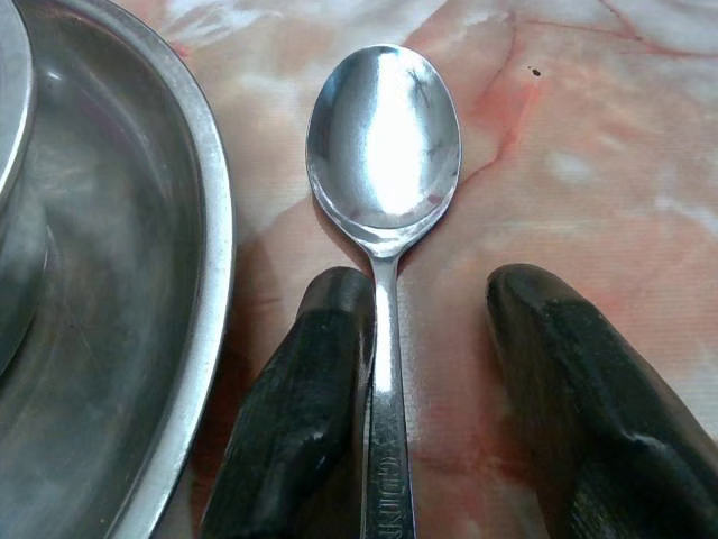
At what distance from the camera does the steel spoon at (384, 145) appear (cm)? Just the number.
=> 11.6
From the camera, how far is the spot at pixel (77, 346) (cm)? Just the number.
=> 10.5
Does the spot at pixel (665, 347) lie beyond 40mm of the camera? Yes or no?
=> Yes
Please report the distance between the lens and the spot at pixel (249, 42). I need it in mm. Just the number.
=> 154
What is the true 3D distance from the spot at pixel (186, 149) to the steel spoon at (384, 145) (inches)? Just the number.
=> 1.9
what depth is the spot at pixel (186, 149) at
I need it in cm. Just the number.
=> 9.5
